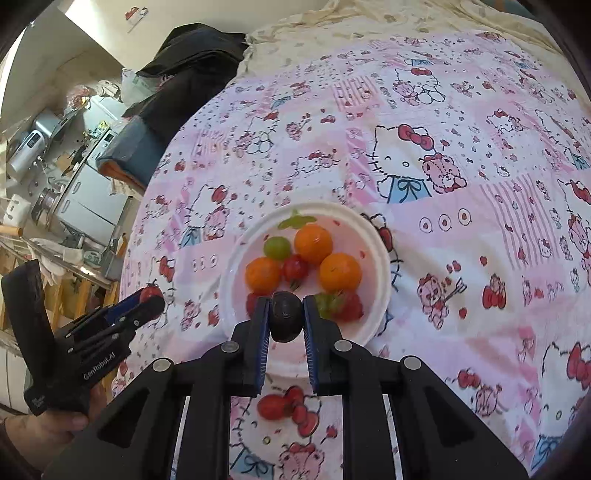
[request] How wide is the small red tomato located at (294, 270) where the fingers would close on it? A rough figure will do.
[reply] ~29 millimetres.
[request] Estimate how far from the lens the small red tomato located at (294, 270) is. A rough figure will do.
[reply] ~244 millimetres.
